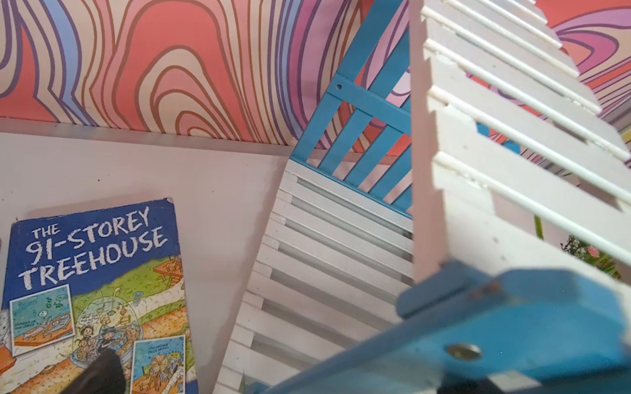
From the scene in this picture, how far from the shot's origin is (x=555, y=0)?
0.445 meters

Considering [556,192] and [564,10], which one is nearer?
[556,192]

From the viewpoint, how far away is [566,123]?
15.2 cm

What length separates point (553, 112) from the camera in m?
0.152

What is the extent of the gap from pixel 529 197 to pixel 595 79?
65.2 cm

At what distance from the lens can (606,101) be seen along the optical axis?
65.7 centimetres

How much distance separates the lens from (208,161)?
0.408 m

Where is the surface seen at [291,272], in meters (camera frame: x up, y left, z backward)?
(-0.074, 0.028, -0.366)

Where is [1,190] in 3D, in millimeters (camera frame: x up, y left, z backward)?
(5, 293, -286)

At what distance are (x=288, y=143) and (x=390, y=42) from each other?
0.186 meters

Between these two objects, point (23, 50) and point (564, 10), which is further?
point (564, 10)

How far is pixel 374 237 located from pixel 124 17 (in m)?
0.368

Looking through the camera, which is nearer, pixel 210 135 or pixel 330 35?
pixel 330 35

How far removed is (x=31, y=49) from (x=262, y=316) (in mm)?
329

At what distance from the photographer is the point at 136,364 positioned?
24.5 centimetres

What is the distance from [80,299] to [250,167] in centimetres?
23.5

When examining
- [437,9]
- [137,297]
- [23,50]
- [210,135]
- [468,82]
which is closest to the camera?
[468,82]

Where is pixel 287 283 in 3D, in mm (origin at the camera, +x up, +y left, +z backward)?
(-84, 32, -361)

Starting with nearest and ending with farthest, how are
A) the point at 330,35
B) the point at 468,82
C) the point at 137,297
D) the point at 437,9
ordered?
the point at 468,82 → the point at 437,9 → the point at 137,297 → the point at 330,35

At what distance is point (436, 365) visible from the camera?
0.082m

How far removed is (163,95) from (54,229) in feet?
0.596

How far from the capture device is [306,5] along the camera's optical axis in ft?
1.154

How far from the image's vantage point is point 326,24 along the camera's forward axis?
0.376 meters
